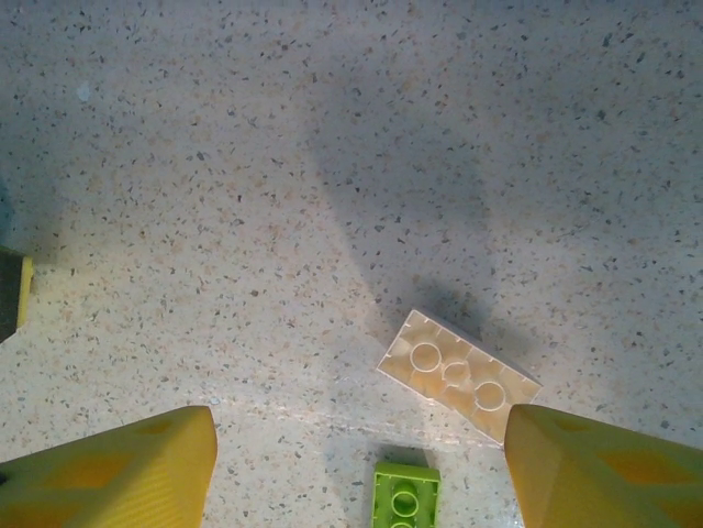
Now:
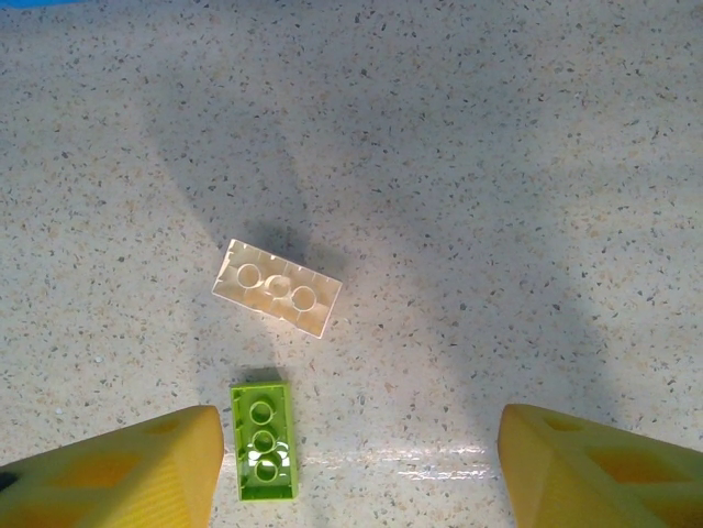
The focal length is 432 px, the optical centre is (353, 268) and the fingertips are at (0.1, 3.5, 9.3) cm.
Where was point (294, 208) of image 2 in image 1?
[479, 271]
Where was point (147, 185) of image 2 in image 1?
[298, 210]
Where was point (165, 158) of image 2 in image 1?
[325, 182]
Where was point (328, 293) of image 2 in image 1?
[517, 391]
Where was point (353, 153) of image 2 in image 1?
[566, 217]
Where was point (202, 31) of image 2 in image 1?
[396, 25]
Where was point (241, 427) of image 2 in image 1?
[378, 512]
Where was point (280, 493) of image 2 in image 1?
out of view
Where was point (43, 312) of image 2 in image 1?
[155, 337]
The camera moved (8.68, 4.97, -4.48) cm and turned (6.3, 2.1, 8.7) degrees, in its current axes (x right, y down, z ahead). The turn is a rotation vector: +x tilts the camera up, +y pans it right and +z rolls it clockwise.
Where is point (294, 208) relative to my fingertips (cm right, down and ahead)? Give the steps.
Same point in image 1: (479, 271)
Lens distortion: small
Corrected for the turn = (479, 271) rotated by (-6.3, -2.1, -8.7) degrees = (465, 300)
Parallax in x = 465 - 294 = 171 px
Pixels from centre = 465 - 353 = 112 px
Depth = (focal length · move right - pixels from centre · move ahead) / parallax = (432 · 8.68 - 112 · (-4.48)) / 171 = (3749.76 - (-501.76)) / 171 = 4251.52 / 171 = 24.9 cm
Right of the camera = (x - centre x) · depth / focal length = (294 - 353) · 24.9 / 432 = -3.4 cm
Down from the camera = (y - centre y) · depth / focal length = (208 - 268) · 24.9 / 432 = -3.5 cm
From the fingertips = (right, down, depth) - fingertips = (-3.4, -3.5, 24.9) - (0.1, 3.5, 9.3) = (-3.5, -7.0, 15.6) cm
If I closed now, would that point be between the fingertips? no
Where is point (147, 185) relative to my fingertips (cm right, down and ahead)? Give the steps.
Same point in image 1: (298, 210)
Lens distortion: small
Corrected for the turn = (298, 210) rotated by (-6.3, -2.1, -8.7) degrees = (278, 268)
Parallax in x = 278 - 147 = 131 px
Pixels from centre = 278 - 353 = -75 px
Depth = (focal length · move right - pixels from centre · move ahead) / parallax = (432 · 8.68 - (-75) · (-4.48)) / 131 = (3749.76 - 336) / 131 = 3413.76 / 131 = 26.1 cm
Right of the camera = (x - centre x) · depth / focal length = (147 - 353) · 26.1 / 432 = -12.4 cm
Down from the camera = (y - centre y) · depth / focal length = (185 - 268) · 26.1 / 432 = -5.0 cm
From the fingertips = (right, down, depth) - fingertips = (-12.4, -5.0, 26.1) - (0.1, 3.5, 9.3) = (-12.5, -8.5, 16.8) cm
If I closed now, would that point be between the fingertips? no
